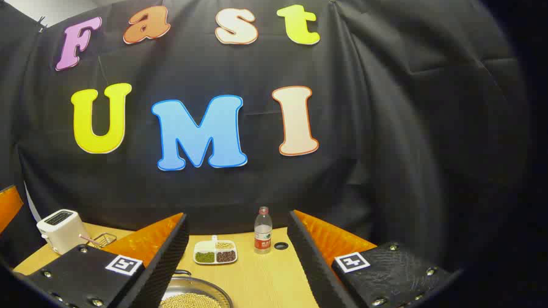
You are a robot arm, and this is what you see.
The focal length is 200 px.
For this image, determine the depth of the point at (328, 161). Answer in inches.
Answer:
32
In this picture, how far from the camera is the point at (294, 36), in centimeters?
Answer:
69
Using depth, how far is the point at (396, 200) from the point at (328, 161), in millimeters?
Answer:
367
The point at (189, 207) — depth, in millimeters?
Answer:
676
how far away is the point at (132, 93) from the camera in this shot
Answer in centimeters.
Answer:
54
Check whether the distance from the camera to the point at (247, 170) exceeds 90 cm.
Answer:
No
